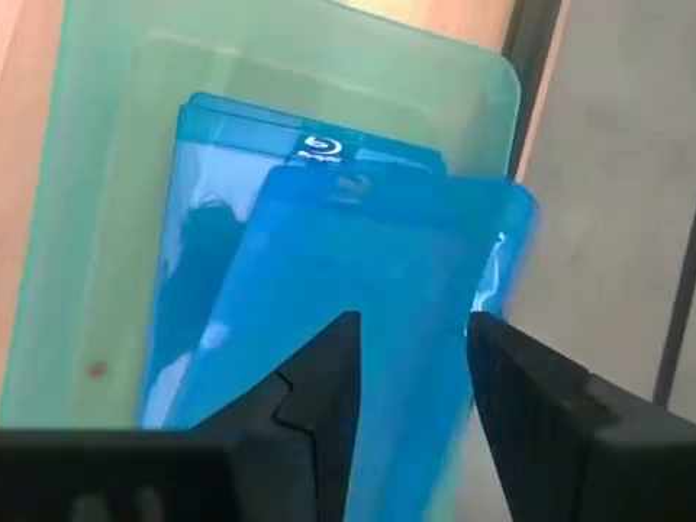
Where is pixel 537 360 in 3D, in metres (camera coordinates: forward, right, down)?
(0.078, 0.032, 0.017)

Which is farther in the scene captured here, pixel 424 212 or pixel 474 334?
pixel 424 212

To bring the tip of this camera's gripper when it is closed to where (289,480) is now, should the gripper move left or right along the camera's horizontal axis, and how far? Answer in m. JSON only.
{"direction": "left", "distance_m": 0.021}

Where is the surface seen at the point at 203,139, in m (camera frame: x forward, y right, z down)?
(0.219, -0.067, -0.057)

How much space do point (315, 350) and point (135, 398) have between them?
0.191 meters

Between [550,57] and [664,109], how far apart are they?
144.6cm

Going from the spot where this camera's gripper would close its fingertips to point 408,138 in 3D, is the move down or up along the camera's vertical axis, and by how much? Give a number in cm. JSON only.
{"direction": "up", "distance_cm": 8.7}

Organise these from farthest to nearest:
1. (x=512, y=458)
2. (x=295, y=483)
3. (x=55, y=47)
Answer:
(x=55, y=47), (x=512, y=458), (x=295, y=483)

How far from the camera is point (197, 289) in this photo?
221 mm

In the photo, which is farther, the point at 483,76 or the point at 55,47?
the point at 483,76

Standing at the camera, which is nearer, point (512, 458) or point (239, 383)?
point (512, 458)

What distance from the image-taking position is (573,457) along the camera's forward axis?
6.1cm

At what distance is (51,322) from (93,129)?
0.094 m

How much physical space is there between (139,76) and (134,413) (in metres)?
0.167

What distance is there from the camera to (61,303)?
0.225 metres

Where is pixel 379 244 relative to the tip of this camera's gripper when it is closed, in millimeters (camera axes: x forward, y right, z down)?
(113, 1, -26)

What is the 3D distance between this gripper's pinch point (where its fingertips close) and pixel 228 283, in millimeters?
133

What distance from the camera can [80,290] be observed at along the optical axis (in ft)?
0.744

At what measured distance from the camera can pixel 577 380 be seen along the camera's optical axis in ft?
0.229

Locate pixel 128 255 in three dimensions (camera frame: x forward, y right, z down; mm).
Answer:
(231, -108, -3)

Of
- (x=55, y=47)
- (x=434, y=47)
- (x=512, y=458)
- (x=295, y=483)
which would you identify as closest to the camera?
(x=295, y=483)

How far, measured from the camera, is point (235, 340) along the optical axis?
0.726ft

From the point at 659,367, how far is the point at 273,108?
5.406 ft

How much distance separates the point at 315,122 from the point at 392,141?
41 millimetres

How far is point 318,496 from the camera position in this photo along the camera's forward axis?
0.076m

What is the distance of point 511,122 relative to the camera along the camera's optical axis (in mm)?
267

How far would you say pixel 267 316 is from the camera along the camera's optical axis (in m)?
0.221
